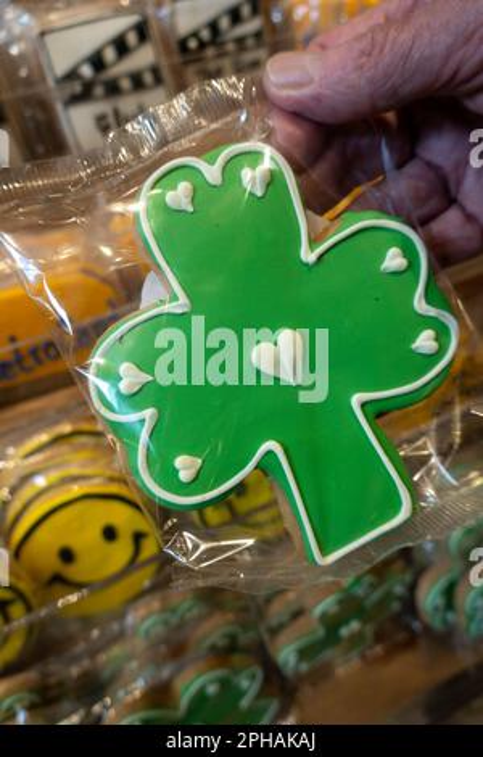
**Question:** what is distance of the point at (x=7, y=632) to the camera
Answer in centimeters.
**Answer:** 46.2 cm.

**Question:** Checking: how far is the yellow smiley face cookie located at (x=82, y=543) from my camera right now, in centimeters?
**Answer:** 46.7 cm.

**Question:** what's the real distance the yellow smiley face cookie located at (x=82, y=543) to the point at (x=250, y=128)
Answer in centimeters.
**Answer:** 20.9 cm.

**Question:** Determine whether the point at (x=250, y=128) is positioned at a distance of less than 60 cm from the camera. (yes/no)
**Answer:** Yes.

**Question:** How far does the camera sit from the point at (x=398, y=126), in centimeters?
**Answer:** 52.9 cm.

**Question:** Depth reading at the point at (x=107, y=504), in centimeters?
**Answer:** 46.5 cm.

